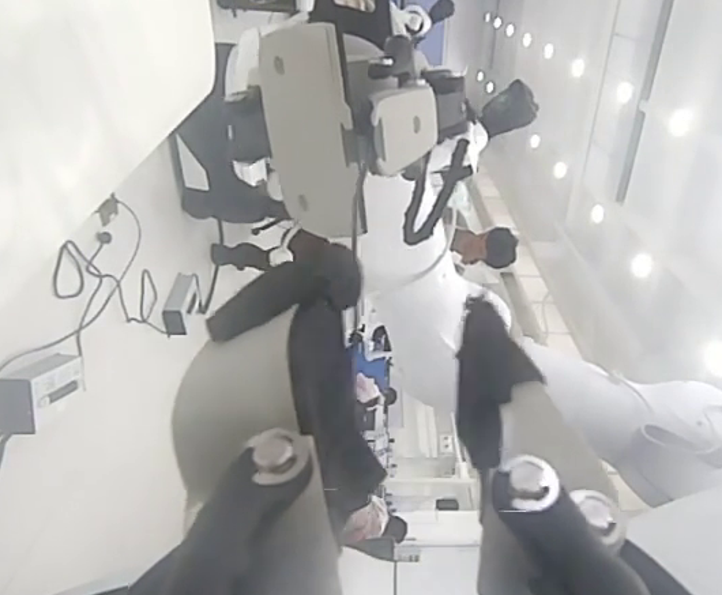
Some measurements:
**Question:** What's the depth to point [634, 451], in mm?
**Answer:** 543 mm

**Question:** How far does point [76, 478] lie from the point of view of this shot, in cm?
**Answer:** 179.9 cm

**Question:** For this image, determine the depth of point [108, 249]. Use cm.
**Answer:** 203.0 cm

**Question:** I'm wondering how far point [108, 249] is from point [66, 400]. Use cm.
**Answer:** 55.4 cm

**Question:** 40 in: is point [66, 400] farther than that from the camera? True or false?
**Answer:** True

